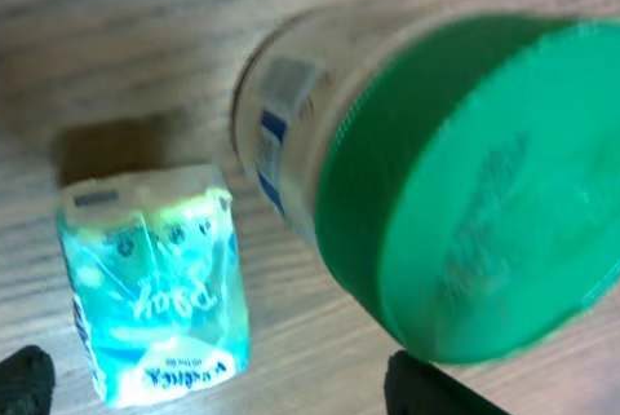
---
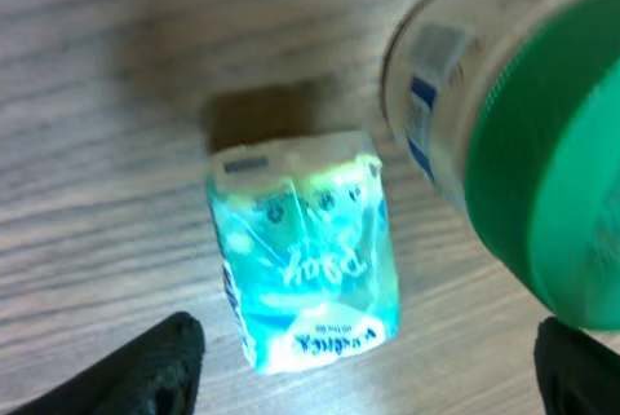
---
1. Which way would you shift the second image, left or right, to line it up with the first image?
Left.
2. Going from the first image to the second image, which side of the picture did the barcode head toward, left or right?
Right.
